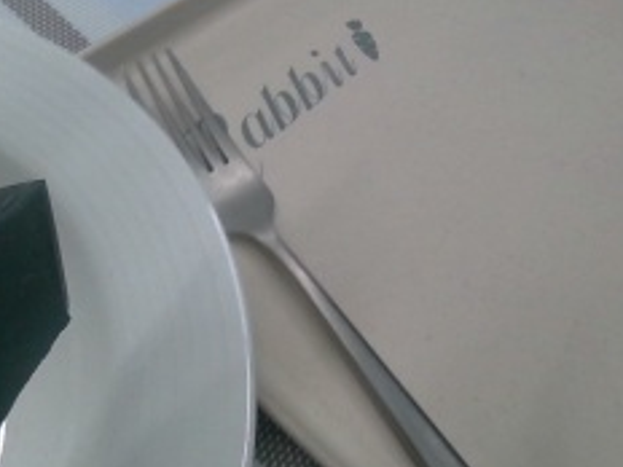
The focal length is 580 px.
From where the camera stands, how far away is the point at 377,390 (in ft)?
0.526

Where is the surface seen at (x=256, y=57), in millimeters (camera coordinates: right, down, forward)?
(-19, -62, 209)

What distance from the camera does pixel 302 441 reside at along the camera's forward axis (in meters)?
0.153

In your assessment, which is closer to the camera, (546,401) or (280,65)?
(546,401)

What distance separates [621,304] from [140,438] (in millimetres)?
154

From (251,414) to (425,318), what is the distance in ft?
0.233

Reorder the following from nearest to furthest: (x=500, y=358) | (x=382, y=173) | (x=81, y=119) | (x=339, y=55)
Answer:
(x=81, y=119)
(x=500, y=358)
(x=382, y=173)
(x=339, y=55)

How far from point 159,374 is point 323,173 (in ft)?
0.295

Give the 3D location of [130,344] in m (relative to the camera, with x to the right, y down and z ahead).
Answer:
(-0.041, 0.025, 0.131)

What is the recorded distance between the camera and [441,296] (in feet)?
0.583

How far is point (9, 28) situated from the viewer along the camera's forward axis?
0.514ft

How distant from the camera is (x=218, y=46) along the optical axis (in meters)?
0.208

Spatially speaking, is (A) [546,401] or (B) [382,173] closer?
(A) [546,401]

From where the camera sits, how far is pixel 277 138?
0.195m

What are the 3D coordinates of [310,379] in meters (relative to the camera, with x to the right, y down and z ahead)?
(0.000, 0.040, 0.159)

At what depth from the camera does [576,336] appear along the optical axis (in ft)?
0.591

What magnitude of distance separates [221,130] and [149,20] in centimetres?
4.7

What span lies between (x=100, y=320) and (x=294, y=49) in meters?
0.124

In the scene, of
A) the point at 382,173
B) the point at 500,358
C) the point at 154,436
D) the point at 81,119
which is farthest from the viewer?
the point at 382,173

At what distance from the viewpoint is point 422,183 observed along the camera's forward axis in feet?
0.642

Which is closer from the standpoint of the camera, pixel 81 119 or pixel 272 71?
pixel 81 119

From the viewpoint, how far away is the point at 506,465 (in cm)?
15.8

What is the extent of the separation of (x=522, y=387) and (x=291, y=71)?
0.427 ft
